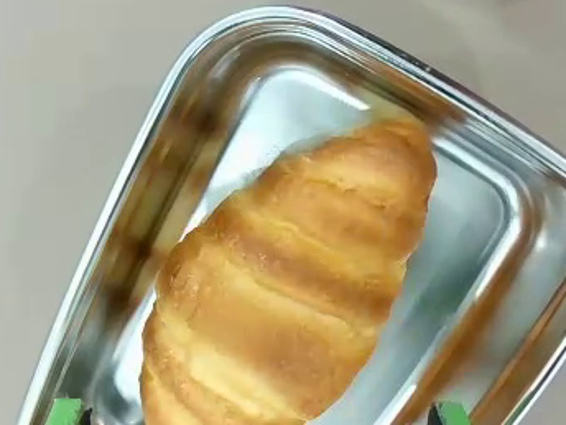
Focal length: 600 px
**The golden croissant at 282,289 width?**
Roughly 0.065 m.

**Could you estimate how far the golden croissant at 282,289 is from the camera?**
0.166 m, roughly.

